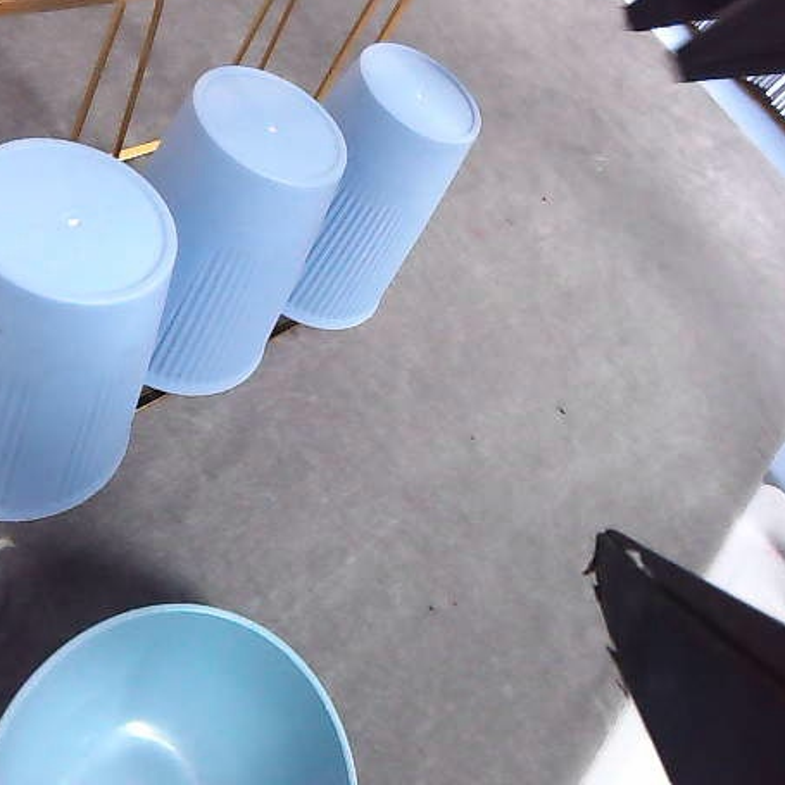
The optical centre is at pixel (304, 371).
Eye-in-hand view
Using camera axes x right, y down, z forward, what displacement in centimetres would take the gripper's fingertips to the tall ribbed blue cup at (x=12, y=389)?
[-8.0, -2.5, 9.1]
